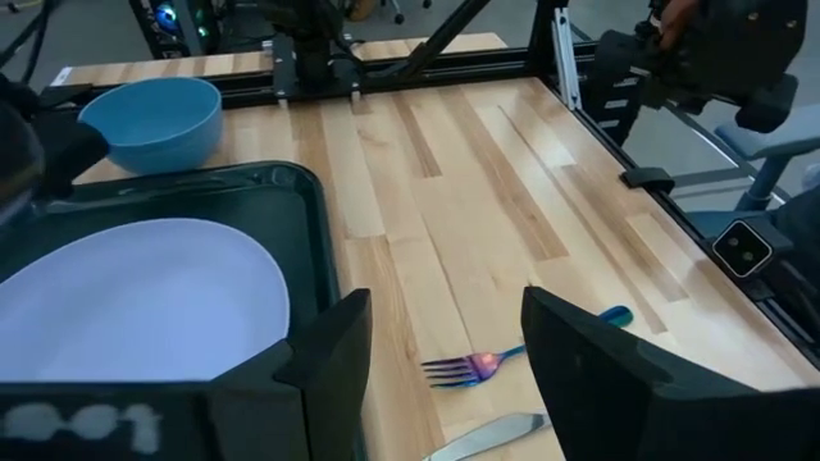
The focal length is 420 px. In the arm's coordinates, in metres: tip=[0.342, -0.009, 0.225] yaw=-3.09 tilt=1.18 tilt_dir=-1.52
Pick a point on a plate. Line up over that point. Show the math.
Plate: pixel (151, 302)
Spot straight below the gripper: below the picture
Offset right in the picture ≈ -0.239 m
Offset up in the picture ≈ 0.157 m
Picture right, in the arm's axes = (cos(yaw), sin(yaw)) = (cos(-3.09), sin(-3.09)) = (-0.999, -0.052)
Picture up, in the arm's axes = (-sin(yaw), cos(yaw)) = (0.052, -0.999)
Move = offset right × picture right + offset up × picture up = -0.239 × (-0.999, -0.052) + 0.157 × (0.052, -0.999) = (0.247, -0.144) m
Goal = tip + move = (0.342, -0.009) + (0.247, -0.144) = (0.589, -0.153) m
Distance to move = √(0.247² + (-0.144)²) = 0.286 m
Lined up to begin with (within 0.02 m)? 0.286 ≥ 0.02, so no
